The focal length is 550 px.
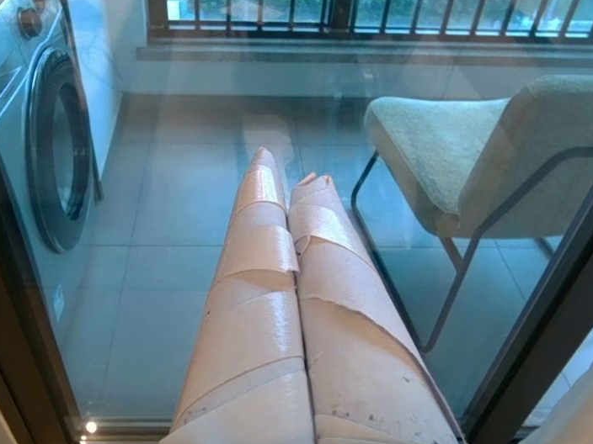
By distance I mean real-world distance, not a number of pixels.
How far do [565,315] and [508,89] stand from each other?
16.15 inches

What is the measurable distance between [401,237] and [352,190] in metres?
0.115

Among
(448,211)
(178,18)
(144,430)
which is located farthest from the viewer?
(144,430)

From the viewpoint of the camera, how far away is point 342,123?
2.189 ft

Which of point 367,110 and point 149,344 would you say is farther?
point 149,344

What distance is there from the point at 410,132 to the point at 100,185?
39.5 cm

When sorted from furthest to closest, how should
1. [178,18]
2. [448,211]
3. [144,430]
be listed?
[144,430], [448,211], [178,18]

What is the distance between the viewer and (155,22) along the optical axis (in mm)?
562

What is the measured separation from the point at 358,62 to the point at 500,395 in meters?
0.717

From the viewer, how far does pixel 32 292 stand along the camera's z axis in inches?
30.23

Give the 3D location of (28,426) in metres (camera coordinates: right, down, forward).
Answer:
(-0.506, 0.388, 0.971)

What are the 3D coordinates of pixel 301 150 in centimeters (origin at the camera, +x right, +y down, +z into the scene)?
(0.3, -8.7, 68.8)

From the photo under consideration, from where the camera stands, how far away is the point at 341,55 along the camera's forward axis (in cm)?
61.0

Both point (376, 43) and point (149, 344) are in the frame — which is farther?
point (149, 344)

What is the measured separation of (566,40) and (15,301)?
0.767 metres

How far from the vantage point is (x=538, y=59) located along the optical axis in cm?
63.4

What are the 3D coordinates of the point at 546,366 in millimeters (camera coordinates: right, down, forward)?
(421, 247, 968)

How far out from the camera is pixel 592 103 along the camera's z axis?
0.676 metres

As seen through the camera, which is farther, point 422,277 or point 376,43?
point 422,277

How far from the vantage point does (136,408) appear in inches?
41.27

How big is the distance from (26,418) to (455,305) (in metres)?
0.787

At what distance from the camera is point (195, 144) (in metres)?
0.666

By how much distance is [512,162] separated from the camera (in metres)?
0.726
